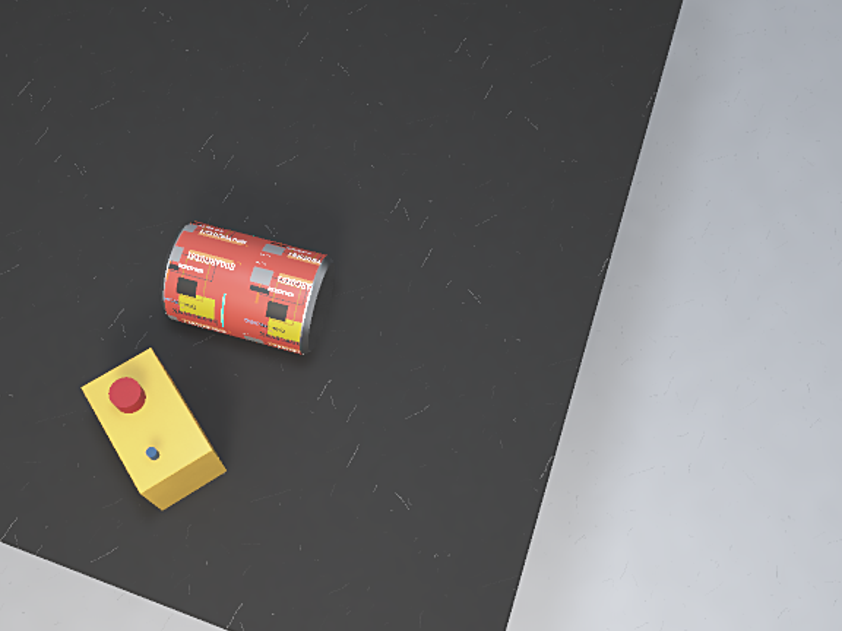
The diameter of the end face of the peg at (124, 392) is 2.1 cm.
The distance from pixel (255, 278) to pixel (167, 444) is 12.6 cm.
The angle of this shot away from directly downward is 24°.
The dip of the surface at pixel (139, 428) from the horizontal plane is 0°.
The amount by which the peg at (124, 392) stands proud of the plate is 1.3 cm.
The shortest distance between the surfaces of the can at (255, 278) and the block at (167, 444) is 3.4 cm.
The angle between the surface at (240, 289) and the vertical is 62°.
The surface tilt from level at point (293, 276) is 1°.
